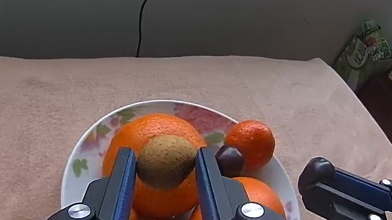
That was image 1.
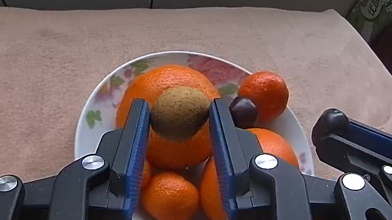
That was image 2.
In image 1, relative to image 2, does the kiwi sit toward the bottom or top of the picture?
Bottom
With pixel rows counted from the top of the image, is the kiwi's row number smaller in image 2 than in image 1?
Yes
